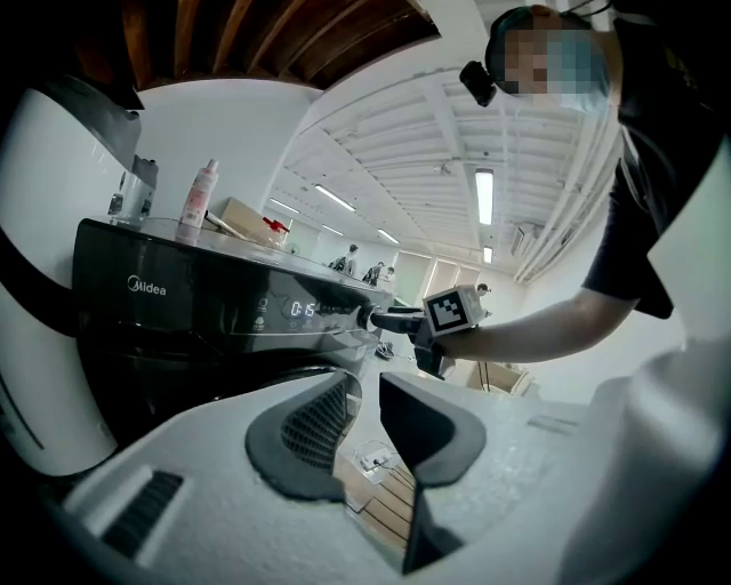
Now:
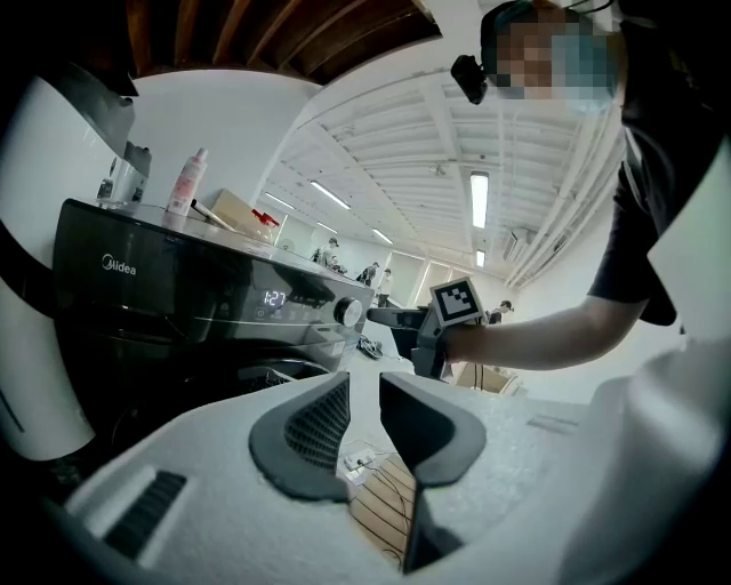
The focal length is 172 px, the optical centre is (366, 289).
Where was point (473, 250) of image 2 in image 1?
[480, 247]
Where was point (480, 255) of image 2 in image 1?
[487, 251]
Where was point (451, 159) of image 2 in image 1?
[455, 157]
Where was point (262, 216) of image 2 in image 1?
[272, 223]
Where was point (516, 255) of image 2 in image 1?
[524, 250]
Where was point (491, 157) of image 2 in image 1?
[495, 153]
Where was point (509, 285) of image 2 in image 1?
[518, 280]
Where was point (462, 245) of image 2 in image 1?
[468, 242]
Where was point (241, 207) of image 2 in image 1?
[251, 215]
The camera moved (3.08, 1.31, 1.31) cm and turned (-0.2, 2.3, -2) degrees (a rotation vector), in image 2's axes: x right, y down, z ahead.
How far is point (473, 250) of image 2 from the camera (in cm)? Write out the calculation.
Match in image 1: (480, 247)
Lens distortion: too large to triangulate
Depth ≈ 390.2 cm
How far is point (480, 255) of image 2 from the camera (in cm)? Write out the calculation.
Match in image 1: (487, 251)
Lens distortion: too large to triangulate
Depth ≈ 362.6 cm
